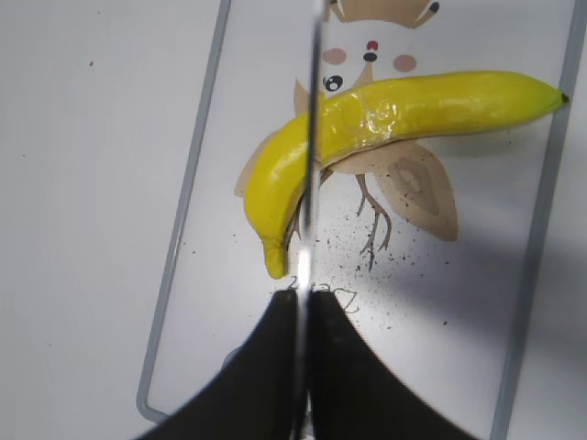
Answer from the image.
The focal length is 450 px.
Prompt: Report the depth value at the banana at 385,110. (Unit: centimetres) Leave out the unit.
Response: 24.1

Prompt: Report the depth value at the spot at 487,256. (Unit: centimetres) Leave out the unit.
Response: 25.3

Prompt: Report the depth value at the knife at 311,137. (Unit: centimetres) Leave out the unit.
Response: 25.3

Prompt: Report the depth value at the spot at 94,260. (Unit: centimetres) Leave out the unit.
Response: 32.7

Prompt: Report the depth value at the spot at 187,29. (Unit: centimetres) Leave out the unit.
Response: 31.4

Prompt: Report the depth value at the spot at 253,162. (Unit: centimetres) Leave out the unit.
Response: 29.3

